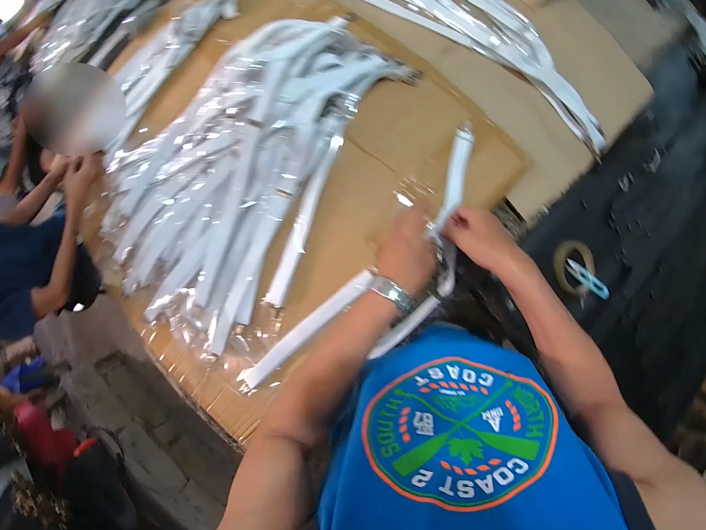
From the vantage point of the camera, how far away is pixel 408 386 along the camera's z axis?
0.32 metres

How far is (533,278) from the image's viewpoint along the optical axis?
340mm

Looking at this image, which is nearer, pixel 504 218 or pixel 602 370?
pixel 602 370

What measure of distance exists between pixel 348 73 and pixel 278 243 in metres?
0.30

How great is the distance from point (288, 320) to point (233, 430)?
0.891 ft

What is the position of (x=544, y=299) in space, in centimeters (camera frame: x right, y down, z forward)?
(22.6, 3.8, 33.0)

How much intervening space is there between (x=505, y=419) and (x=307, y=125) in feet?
1.49

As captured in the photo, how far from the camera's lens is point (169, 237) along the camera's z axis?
1.647 feet

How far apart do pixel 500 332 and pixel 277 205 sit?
18.53 inches

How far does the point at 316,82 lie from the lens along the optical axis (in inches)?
16.94

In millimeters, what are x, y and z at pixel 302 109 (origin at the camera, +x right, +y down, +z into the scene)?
(-78, -232, 431)

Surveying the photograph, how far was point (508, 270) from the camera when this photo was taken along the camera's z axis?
1.170 feet

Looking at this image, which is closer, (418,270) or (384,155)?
(418,270)

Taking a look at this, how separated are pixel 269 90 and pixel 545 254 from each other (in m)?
0.57

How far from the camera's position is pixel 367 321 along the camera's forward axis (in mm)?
370

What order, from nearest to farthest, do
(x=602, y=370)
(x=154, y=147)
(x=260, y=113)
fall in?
(x=602, y=370) < (x=260, y=113) < (x=154, y=147)

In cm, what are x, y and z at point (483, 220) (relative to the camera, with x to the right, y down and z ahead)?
(17.3, -6.2, 40.1)

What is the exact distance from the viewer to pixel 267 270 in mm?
523

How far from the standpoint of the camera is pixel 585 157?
470 millimetres

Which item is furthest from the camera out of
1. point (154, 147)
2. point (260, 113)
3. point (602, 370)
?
point (154, 147)

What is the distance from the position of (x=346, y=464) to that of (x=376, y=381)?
0.399 ft

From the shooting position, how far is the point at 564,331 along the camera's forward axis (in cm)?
31.0

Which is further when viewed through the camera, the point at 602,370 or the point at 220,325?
the point at 220,325
